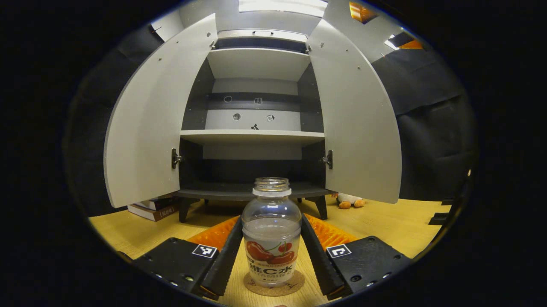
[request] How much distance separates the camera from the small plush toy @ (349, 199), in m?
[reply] 0.531 m
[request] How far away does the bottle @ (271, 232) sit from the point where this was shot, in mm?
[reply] 98 mm
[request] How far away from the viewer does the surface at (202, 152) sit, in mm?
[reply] 566 mm
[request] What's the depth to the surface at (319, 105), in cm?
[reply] 45.3 cm
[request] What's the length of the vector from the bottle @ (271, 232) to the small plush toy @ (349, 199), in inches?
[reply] 22.3 in
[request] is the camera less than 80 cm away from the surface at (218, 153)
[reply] yes
